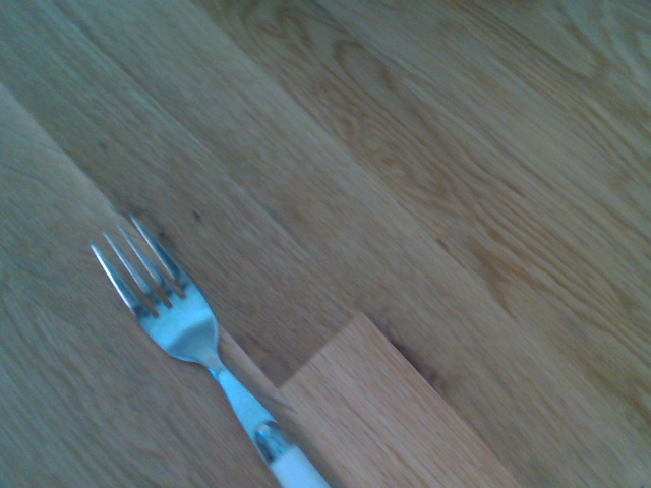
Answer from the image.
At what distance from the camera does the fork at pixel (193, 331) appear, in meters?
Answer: 0.263 meters
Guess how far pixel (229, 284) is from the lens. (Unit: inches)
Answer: 10.8 inches
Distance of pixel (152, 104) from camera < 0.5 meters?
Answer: Yes
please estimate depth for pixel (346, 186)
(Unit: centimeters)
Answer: 29.6 centimeters
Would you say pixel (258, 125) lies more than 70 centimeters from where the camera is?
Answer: No
